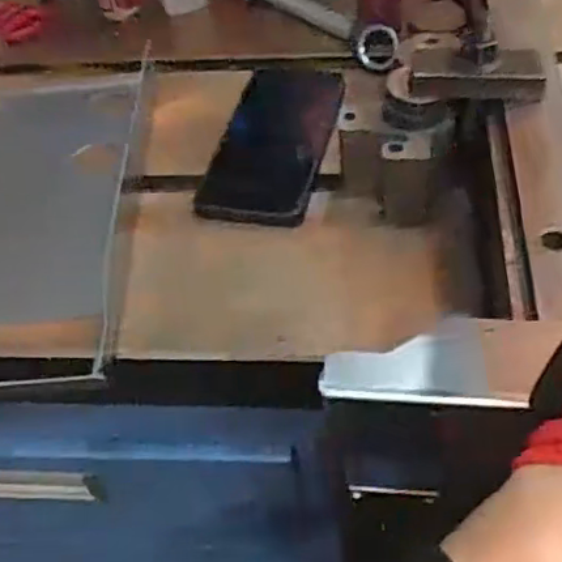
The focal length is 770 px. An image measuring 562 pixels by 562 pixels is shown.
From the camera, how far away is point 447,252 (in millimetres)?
479

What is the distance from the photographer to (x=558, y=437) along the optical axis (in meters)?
0.289

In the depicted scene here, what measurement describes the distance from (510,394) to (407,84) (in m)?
0.224

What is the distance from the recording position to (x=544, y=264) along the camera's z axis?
1.253 feet

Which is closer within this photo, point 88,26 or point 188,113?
point 188,113

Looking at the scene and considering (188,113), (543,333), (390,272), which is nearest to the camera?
(543,333)

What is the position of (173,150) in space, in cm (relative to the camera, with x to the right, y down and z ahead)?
(-8.4, -10.1, 59.6)

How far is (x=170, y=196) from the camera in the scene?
1.868 feet

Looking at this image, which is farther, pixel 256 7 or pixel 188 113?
pixel 256 7

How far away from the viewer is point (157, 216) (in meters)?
0.556

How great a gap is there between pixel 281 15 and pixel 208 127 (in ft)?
0.600

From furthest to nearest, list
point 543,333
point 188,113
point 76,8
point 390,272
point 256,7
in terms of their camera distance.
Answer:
point 76,8 → point 256,7 → point 188,113 → point 390,272 → point 543,333

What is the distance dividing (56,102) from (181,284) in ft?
0.852

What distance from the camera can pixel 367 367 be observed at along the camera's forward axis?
35.3 centimetres

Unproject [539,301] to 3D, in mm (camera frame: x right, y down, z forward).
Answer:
(124, 10, 368)

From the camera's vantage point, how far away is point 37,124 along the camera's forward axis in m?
0.667

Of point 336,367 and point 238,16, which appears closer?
point 336,367

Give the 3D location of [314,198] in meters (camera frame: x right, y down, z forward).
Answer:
(0.024, -0.059, 0.543)

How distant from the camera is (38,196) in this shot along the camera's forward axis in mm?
656

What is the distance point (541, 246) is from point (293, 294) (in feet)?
0.547

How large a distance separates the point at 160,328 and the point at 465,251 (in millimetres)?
197

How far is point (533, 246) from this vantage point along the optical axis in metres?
0.392

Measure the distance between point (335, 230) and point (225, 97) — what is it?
17.2cm
